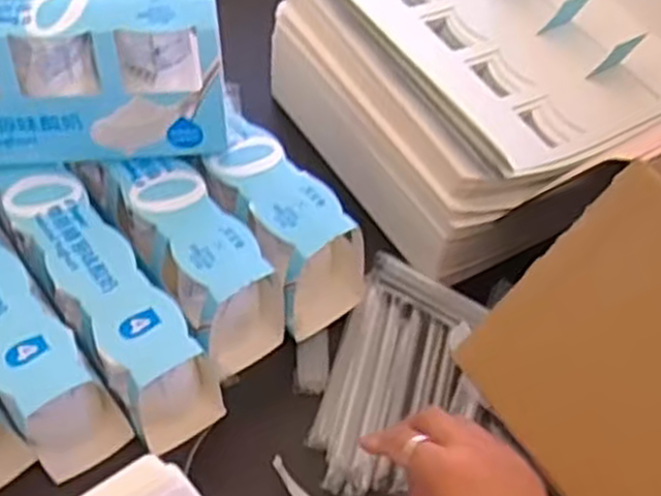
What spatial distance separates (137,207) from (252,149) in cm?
9.2

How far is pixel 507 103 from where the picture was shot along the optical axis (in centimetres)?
68.0

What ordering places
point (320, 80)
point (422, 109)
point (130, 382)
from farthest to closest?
point (320, 80) > point (422, 109) > point (130, 382)

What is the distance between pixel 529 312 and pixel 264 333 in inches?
7.63

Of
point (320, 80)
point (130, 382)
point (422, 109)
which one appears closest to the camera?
point (130, 382)

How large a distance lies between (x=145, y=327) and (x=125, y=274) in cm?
4.3

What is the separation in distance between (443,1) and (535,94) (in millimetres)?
131

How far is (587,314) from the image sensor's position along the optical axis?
51.6 cm

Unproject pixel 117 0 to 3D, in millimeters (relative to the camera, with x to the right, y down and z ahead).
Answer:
(-134, -152, 545)

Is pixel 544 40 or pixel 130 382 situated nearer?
pixel 130 382

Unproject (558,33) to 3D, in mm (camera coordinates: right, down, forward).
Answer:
(195, -180, 738)

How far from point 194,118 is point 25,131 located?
113 millimetres

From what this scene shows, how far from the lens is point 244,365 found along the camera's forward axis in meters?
0.60

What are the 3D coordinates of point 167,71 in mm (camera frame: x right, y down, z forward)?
(-106, -111, 556)

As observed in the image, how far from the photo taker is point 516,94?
2.266 feet

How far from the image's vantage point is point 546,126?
666mm

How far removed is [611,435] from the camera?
0.52m

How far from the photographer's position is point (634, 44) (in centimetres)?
70.7

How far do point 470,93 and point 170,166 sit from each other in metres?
0.24

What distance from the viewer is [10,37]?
1.730ft

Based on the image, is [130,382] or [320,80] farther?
[320,80]

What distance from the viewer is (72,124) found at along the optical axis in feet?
1.84
